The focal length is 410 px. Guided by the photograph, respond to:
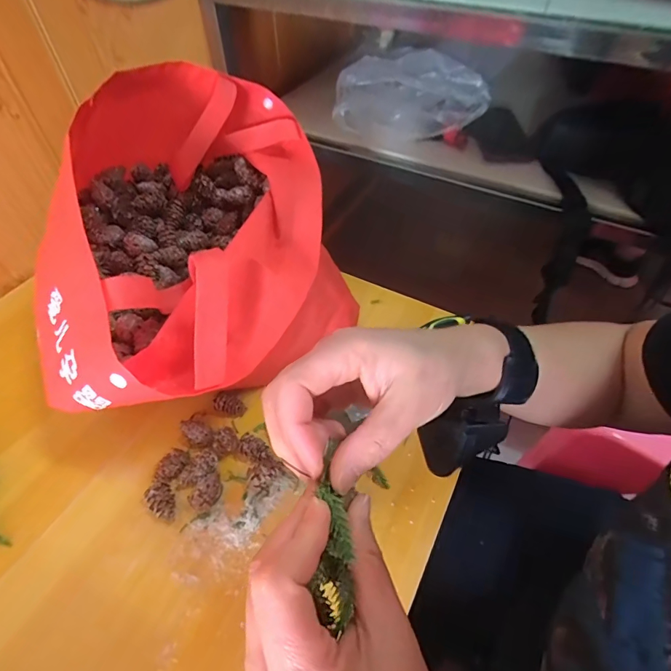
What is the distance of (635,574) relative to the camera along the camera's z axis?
0.664 feet

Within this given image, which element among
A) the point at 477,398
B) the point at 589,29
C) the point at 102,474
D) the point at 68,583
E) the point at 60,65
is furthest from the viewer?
the point at 60,65

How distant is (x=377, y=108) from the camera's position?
67.1cm

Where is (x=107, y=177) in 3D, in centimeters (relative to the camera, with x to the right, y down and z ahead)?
(-25.7, -17.9, 46.3)

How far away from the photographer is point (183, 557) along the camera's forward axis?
0.342m

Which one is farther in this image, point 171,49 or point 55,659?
point 171,49

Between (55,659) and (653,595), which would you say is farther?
(55,659)

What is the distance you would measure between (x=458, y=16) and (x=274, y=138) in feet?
0.852

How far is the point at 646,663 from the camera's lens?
7.11 inches

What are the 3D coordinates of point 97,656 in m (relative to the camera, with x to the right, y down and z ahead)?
(-0.177, 0.237, 0.304)

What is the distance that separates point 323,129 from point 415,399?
1.174m

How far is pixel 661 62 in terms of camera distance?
442 millimetres

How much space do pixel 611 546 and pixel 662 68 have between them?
20.25 inches

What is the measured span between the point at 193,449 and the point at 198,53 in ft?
2.105

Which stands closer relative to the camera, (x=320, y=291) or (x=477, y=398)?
(x=477, y=398)

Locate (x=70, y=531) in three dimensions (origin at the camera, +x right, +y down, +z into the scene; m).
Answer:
(-0.231, 0.171, 0.358)

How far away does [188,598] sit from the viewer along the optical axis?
0.325 m

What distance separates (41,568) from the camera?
0.341 m

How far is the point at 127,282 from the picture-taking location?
29.1cm

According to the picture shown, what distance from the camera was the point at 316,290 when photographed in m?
0.420

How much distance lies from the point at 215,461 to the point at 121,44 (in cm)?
56.3

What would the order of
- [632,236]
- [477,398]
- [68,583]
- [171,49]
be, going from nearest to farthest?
1. [477,398]
2. [68,583]
3. [632,236]
4. [171,49]

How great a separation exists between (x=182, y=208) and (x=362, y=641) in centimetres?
45.9
